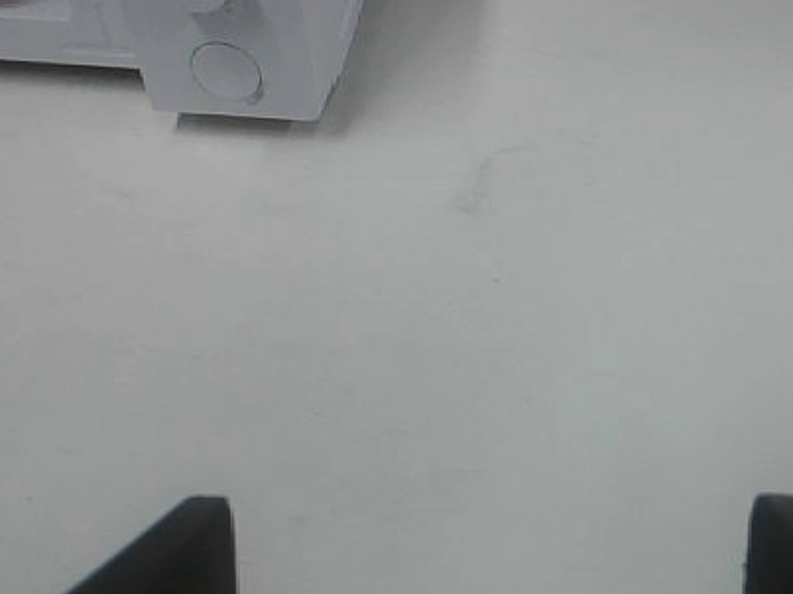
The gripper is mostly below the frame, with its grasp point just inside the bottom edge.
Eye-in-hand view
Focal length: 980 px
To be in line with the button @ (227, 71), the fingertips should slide 0.126 metres to the left.
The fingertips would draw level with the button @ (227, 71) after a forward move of 0.414 metres.
